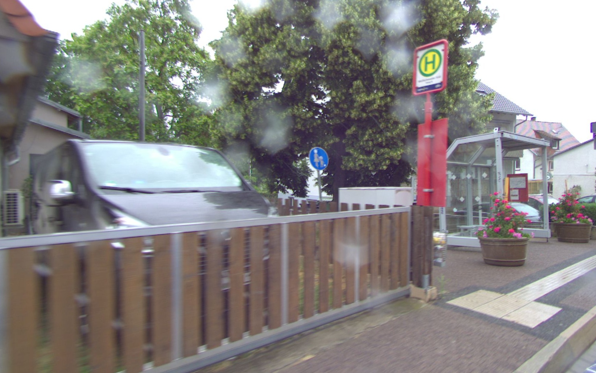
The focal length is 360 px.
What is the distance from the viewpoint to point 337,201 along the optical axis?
5505mm

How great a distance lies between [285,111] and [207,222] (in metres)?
8.57

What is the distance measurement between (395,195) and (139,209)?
10.7ft

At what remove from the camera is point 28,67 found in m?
3.80

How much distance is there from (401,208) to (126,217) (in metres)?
2.86

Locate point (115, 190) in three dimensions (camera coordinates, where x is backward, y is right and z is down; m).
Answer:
(-2.90, -1.44, 0.03)

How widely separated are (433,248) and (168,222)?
7.11 m

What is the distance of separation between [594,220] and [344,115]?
7.66 meters

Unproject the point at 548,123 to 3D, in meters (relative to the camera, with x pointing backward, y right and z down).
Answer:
(-47.04, 33.39, -8.06)

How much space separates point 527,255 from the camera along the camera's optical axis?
22.2ft

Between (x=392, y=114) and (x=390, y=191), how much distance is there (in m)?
5.69

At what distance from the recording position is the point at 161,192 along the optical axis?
8.56 ft

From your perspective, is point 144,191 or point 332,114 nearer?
point 144,191

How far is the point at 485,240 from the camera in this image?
20.8 ft

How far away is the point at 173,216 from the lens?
8.85ft

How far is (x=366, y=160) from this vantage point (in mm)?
10138

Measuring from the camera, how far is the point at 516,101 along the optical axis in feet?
90.1

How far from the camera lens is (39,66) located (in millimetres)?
3828

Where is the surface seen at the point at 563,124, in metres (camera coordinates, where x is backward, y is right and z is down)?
(-47.79, 36.05, -8.01)

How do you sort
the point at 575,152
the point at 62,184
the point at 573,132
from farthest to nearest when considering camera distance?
the point at 573,132 → the point at 575,152 → the point at 62,184

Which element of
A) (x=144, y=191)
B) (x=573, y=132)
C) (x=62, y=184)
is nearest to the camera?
(x=144, y=191)

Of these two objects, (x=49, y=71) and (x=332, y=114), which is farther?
(x=332, y=114)
